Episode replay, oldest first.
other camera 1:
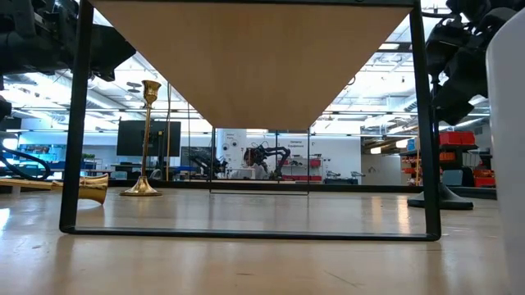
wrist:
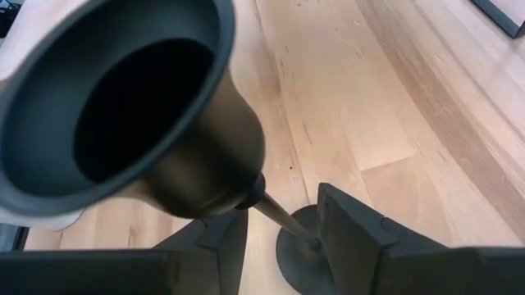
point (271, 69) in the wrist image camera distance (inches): 12.1
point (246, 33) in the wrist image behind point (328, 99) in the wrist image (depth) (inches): 3.5
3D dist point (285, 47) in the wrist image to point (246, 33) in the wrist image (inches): 2.7
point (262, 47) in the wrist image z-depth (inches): 13.0
